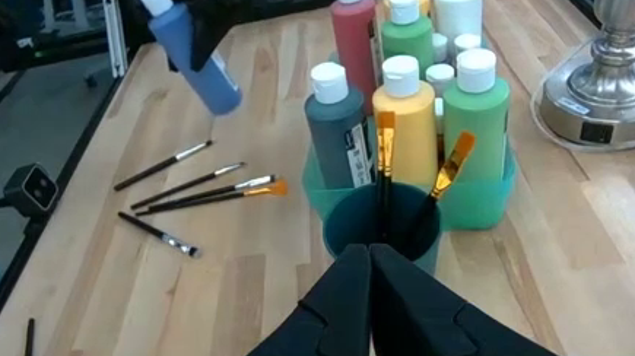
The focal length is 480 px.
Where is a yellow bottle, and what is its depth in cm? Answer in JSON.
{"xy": [403, 97], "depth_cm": 35.9}
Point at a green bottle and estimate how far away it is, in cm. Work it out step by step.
Pixel: (403, 32)
Endpoints: (381, 35), (431, 35)
Size in the image = 431 - 381 = 50 px
True size: about 4.7 cm
Distance from the camera = focal length * true size / size in the image = 480 * 4.7 / 50 = 45.1 cm
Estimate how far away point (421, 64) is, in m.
0.47
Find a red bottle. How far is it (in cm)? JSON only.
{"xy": [355, 6], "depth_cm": 50.1}
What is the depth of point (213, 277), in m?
0.46
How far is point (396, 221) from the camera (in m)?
0.35
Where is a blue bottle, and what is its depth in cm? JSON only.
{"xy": [212, 83], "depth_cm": 58.0}
